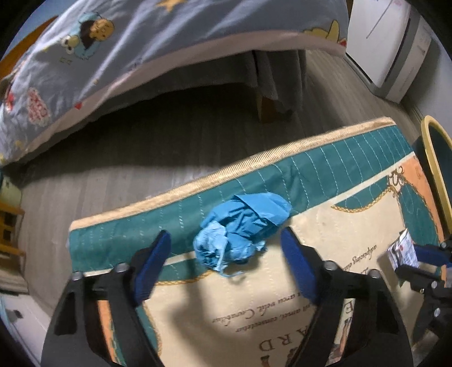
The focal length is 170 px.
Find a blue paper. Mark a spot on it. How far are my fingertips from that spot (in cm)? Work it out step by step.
Where the fingertips would meet: at (226, 231), depth ≈ 13.1 cm
Blue paper: at (236, 229), depth ≈ 12.0 cm
Forward = object depth − fingertip depth = 12.0 − 13.1 = -1.1 cm
Right of the fingertips ≈ 0.7 cm
Down from the fingertips ≈ -0.4 cm
Distance = √(forward² + right² + down²) = √((-1.1)² + 0.7² + (-0.4)²) = 1.4 cm
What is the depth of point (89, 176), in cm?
47.8
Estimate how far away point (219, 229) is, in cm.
11.5
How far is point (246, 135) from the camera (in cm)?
45.9
